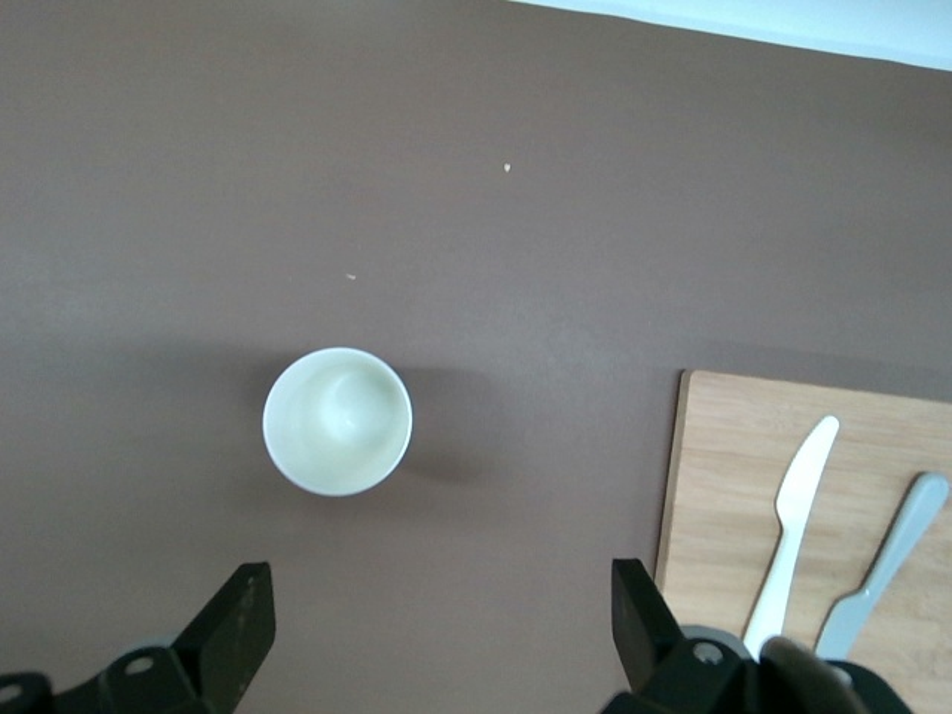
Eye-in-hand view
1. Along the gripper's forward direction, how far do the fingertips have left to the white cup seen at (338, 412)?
approx. 20.2 cm
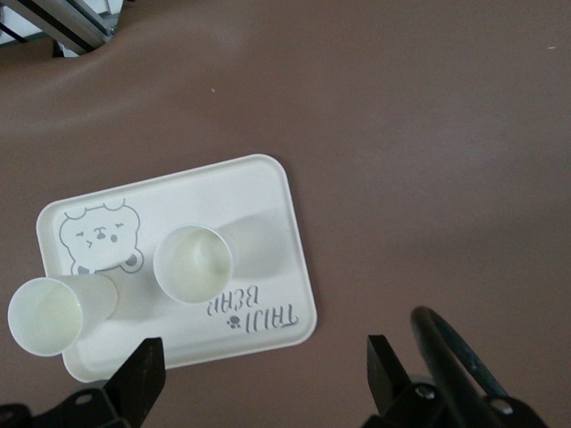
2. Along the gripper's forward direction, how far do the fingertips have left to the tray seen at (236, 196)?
approx. 24.8 cm
